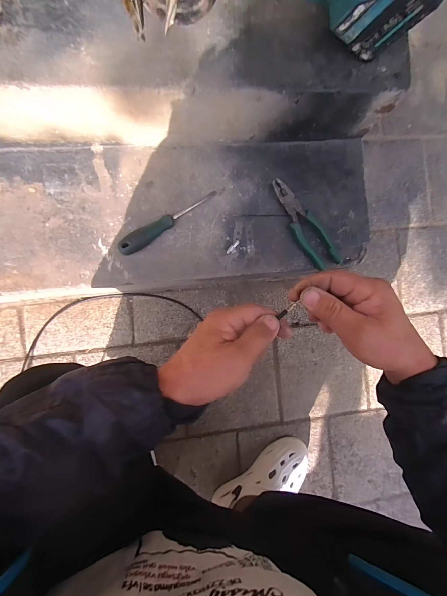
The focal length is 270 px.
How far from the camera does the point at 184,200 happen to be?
51.5 centimetres

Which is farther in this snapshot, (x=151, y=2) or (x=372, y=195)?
(x=372, y=195)

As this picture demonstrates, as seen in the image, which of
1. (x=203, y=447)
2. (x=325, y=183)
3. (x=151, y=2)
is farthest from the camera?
(x=203, y=447)

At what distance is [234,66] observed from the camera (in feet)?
1.28

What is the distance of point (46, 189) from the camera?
18.90 inches

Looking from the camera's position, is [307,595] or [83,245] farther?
[83,245]

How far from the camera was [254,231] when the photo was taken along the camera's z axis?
21.00 inches

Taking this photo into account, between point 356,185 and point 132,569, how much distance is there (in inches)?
26.61

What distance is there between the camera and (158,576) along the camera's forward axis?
0.24 m

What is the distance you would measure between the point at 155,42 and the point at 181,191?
207 mm

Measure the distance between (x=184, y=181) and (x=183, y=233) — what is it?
99mm

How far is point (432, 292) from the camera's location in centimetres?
78.2

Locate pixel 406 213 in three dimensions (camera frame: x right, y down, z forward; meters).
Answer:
(0.519, -0.238, 0.764)

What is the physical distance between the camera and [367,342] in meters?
0.26

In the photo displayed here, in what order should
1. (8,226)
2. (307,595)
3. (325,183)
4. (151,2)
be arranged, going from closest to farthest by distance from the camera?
(307,595) < (151,2) < (8,226) < (325,183)

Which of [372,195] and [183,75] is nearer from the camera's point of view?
[183,75]

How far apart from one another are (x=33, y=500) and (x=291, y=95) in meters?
0.57

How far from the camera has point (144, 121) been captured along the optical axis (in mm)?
443

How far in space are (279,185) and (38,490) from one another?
21.73 inches

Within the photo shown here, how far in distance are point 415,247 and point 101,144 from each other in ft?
2.71

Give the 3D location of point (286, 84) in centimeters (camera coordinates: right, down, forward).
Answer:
(9.5, -31.8, 40.2)

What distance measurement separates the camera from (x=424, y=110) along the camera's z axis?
0.77 m

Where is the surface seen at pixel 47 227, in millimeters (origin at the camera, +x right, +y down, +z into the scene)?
(-312, -125, 480)
